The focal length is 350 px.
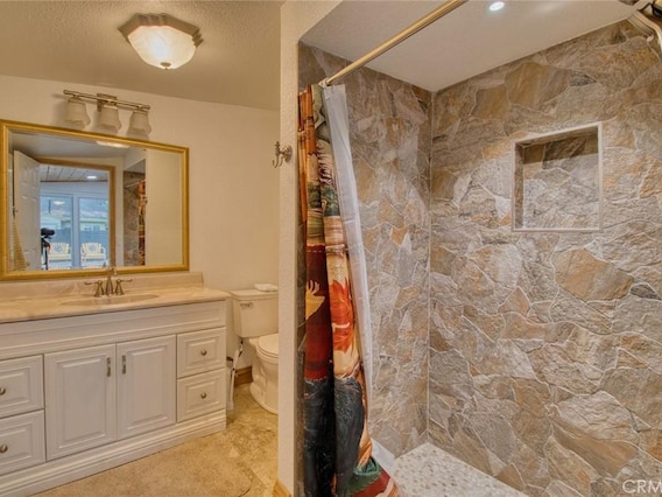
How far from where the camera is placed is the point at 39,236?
2124 millimetres

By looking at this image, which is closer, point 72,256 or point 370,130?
point 370,130

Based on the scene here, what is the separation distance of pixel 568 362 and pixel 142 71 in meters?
2.72

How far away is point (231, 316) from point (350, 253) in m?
1.77

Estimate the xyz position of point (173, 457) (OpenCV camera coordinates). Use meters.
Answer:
(-0.90, 1.19, 1.97)

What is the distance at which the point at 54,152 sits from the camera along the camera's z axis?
217cm

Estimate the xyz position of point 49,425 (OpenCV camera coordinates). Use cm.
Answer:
(-142, 89, 171)

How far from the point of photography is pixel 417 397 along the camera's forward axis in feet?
6.87

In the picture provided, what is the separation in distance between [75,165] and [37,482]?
180cm

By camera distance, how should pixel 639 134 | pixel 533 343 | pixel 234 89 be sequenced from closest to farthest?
1. pixel 639 134
2. pixel 533 343
3. pixel 234 89

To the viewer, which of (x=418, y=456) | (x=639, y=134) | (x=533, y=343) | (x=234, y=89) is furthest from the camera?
(x=234, y=89)

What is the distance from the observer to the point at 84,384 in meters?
1.81

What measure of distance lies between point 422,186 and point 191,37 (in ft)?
4.65

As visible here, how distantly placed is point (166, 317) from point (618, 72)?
2.47 metres

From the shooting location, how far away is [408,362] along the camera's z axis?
6.66 ft

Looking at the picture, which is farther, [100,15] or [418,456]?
[418,456]

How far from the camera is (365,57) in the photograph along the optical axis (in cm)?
129

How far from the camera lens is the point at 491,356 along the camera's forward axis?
6.13ft

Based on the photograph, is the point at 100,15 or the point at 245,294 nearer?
the point at 100,15

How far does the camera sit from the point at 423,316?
2.10 meters

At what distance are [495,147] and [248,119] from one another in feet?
6.34

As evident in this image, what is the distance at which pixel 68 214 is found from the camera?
2.20 meters

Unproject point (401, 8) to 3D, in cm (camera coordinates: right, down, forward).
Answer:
(26, -90, 134)
